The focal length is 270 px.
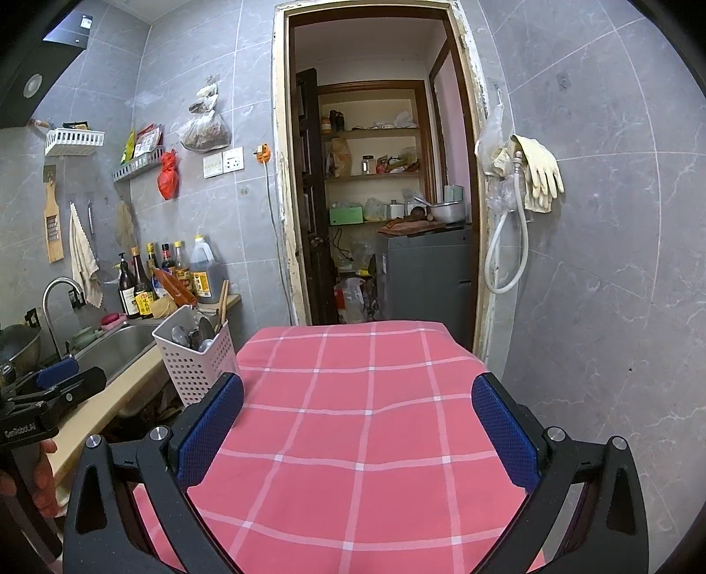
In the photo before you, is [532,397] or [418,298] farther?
[418,298]

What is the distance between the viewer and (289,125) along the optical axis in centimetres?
80.2

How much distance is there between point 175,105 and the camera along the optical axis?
722mm

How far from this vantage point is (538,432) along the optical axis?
2.54 inches

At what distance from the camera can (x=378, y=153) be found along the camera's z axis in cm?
201.2

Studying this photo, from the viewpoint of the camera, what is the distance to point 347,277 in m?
2.134

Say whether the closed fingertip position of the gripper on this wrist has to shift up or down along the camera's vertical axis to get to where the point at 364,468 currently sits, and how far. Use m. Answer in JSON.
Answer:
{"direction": "down", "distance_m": 0.162}

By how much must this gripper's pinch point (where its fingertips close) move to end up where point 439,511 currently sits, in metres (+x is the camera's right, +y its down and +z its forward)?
(0.084, 0.178, 0.072)

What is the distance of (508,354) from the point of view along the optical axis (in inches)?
38.90

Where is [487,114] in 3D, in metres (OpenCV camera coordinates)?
(0.473, -0.651, 0.715)

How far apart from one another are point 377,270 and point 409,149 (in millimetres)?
1133

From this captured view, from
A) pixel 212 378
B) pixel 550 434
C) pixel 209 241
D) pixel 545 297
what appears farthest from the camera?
pixel 209 241

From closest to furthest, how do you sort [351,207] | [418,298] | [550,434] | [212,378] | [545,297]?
1. [550,434]
2. [212,378]
3. [545,297]
4. [418,298]
5. [351,207]

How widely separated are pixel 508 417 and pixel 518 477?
22 millimetres

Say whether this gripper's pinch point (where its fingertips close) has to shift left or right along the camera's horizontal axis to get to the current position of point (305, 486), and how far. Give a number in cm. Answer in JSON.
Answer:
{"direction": "left", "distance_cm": 5.6}

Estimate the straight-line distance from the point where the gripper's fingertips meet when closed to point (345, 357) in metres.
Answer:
0.389

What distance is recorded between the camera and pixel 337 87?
1.686m

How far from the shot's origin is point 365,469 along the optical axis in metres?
0.271

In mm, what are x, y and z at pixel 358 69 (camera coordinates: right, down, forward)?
(35, -1841, 1619)

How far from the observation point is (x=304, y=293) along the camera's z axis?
3.276 feet

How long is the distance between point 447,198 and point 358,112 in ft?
3.718

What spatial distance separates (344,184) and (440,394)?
2060mm

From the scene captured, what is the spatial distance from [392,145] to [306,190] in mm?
926

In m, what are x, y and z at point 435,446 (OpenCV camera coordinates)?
(0.097, 0.180, 0.283)

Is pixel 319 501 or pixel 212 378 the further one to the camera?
pixel 212 378

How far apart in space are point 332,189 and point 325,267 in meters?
0.791

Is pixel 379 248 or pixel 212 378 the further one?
pixel 379 248
